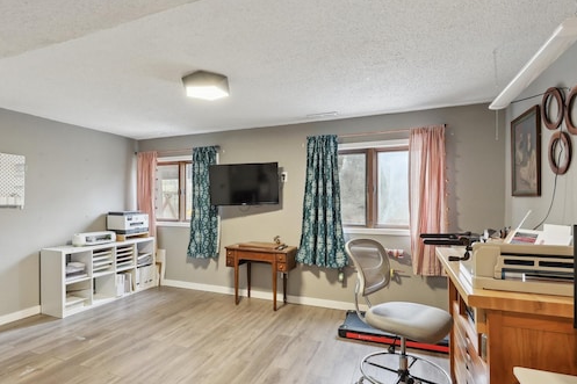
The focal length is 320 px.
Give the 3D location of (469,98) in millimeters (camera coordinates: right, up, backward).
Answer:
(1769, 921, -3355)

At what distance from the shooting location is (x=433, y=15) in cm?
183

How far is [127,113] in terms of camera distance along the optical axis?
3508mm

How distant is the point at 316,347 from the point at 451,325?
1.31 metres

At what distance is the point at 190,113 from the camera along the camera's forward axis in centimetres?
359

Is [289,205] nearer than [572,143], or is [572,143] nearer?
[572,143]

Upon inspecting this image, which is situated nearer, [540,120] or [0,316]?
[540,120]

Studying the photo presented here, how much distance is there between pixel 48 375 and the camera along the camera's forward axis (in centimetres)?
220

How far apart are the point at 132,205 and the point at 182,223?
3.20 ft

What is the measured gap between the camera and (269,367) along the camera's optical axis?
251 cm

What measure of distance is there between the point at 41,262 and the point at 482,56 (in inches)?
188

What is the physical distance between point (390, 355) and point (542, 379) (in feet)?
6.10

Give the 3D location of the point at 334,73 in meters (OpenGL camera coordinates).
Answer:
(0.35, 0.93, -2.58)

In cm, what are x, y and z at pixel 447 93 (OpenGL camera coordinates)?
(148, 92, -318)

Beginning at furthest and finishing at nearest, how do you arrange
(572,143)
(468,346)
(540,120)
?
(540,120) > (572,143) > (468,346)

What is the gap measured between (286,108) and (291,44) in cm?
143

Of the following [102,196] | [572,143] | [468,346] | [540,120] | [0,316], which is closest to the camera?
[468,346]

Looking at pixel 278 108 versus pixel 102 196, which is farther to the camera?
pixel 102 196

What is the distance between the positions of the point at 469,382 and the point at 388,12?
6.59 ft

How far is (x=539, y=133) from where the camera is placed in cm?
256

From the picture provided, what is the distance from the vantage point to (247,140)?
14.4ft

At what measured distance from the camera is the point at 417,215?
360 cm

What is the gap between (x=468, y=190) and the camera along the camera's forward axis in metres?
3.58
